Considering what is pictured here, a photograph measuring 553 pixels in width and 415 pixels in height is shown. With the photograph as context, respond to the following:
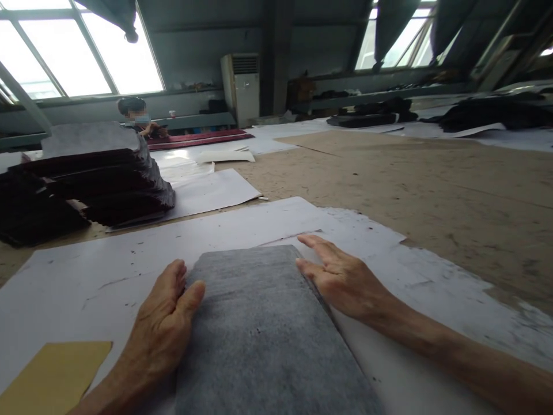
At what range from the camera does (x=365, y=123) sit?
4.136 feet

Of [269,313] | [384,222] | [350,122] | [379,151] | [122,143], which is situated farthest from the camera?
[350,122]

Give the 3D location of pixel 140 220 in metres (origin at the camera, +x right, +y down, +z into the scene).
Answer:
(-0.311, 0.041, 0.367)

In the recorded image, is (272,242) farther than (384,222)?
No

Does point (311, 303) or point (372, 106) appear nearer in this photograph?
point (311, 303)

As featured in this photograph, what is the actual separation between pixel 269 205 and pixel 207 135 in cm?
119.2

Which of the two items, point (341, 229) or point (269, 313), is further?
point (341, 229)

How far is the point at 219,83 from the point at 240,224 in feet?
15.68

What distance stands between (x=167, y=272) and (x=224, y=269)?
3.31 inches

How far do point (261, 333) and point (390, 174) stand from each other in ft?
1.93

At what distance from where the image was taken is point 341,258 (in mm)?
220

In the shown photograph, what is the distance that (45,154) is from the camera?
23.5 cm

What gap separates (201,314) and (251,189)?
389 millimetres

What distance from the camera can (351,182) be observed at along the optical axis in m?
0.56

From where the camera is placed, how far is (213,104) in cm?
352.9

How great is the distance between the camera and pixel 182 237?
332 mm

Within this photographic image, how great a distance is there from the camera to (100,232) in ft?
1.10

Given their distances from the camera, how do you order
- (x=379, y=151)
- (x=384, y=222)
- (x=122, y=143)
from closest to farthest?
(x=122, y=143), (x=384, y=222), (x=379, y=151)

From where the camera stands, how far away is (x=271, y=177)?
0.60 meters

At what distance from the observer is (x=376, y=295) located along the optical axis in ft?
0.63

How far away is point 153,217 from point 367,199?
489mm

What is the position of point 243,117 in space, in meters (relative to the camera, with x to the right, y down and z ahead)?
(-0.622, -2.238, 3.408)

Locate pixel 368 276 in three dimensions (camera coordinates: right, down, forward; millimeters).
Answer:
(87, 91, 211)
